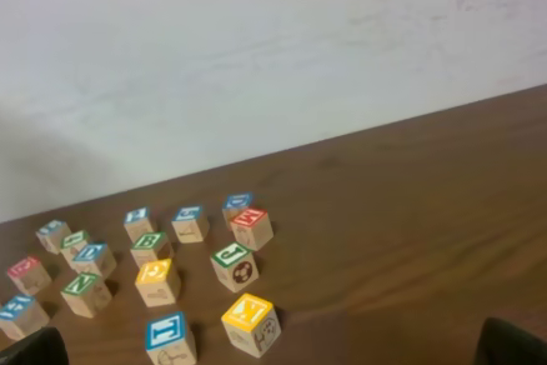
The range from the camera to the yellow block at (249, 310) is 30.1 centimetres.
